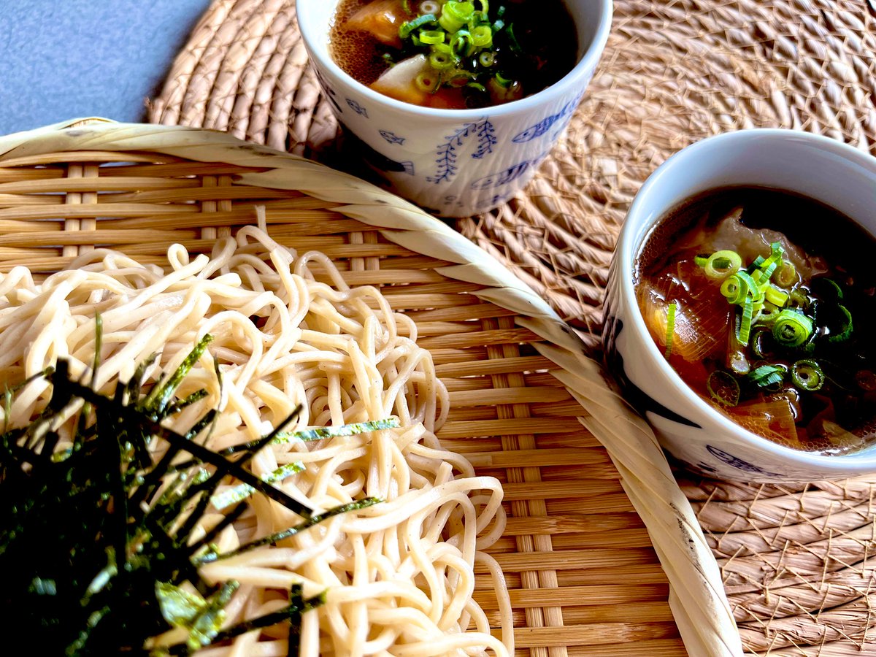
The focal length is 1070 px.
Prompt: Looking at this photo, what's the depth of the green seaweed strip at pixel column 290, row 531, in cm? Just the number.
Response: 21.9

